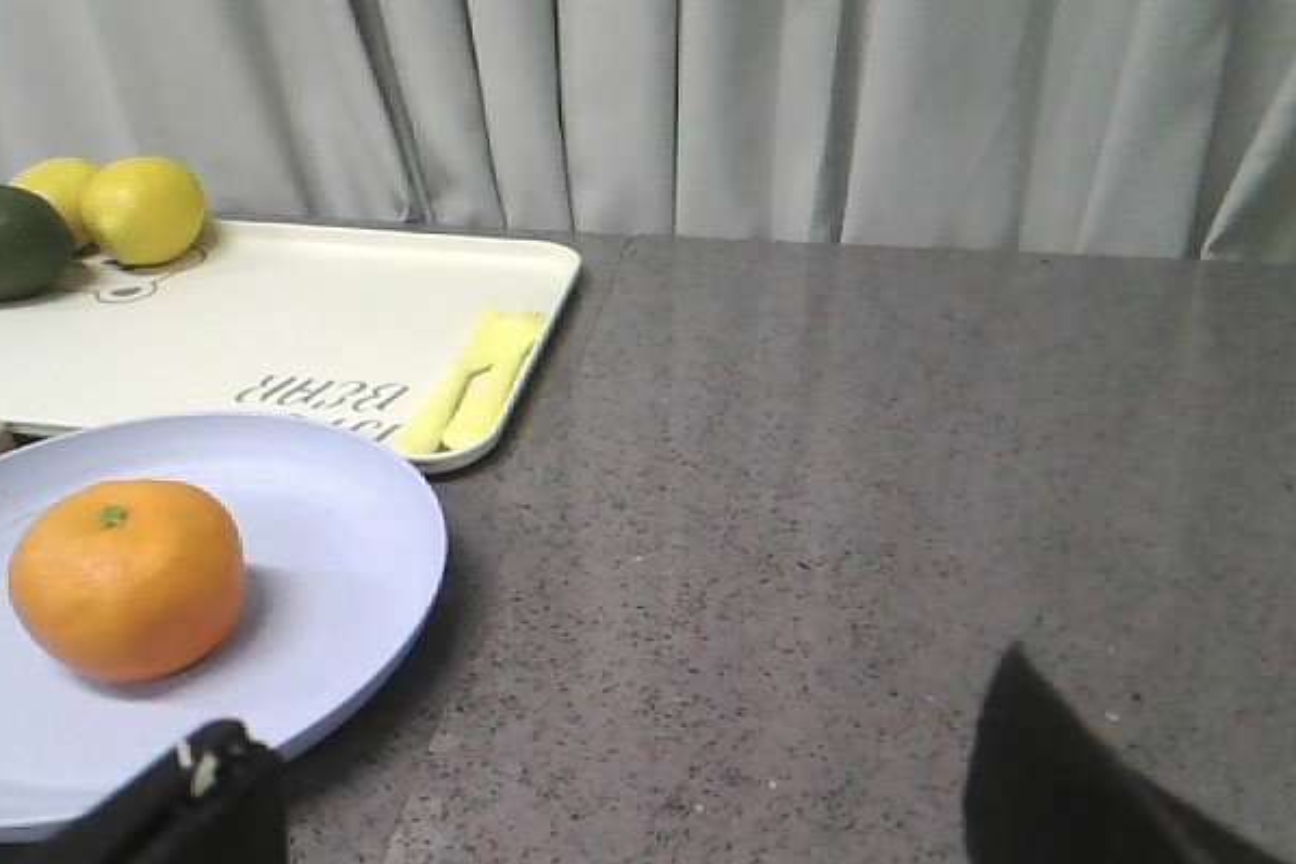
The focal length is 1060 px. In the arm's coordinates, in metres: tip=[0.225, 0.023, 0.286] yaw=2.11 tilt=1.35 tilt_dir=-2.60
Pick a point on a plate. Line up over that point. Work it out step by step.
Plate: at (22, 741)
Where the gripper would land: below the image
Error right in the image ≈ -0.202 m
Error up in the image ≈ 0.175 m
Image right, in the arm's axes = (cos(yaw), sin(yaw)) = (cos(2.11), sin(2.11)) = (-0.513, 0.858)
Image up, in the arm's axes = (-sin(yaw), cos(yaw)) = (-0.858, -0.513)
Move = error right × image right + error up × image up = -0.202 × (-0.513, 0.858) + 0.175 × (-0.858, -0.513) = (-0.047, -0.263) m
Target = tip + move = (0.225, 0.023) + (-0.047, -0.263) = (0.178, -0.240) m
Length of the move = √((-0.047)² + (-0.263)²) = 0.267 m
Lined up before moving (within 0.02 m)? 0.267 ≥ 0.02, so no
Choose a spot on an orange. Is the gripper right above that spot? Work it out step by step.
Orange: at (128, 572)
Where the gripper would land: below the image
Error right in the image ≈ -0.160 m
Error up in the image ≈ 0.198 m
Image right, in the arm's axes = (cos(yaw), sin(yaw)) = (cos(2.11), sin(2.11)) = (-0.513, 0.858)
Image up, in the arm's axes = (-sin(yaw), cos(yaw)) = (-0.858, -0.513)
Move = error right × image right + error up × image up = -0.160 × (-0.513, 0.858) + 0.198 × (-0.858, -0.513) = (-0.088, -0.239) m
Target = tip + move = (0.225, 0.023) + (-0.088, -0.239) = (0.137, -0.216) m
Length of the move = √((-0.088)² + (-0.239)²) = 0.255 m
Lined up (within 0.02 m)? 0.255 ≥ 0.02, so no
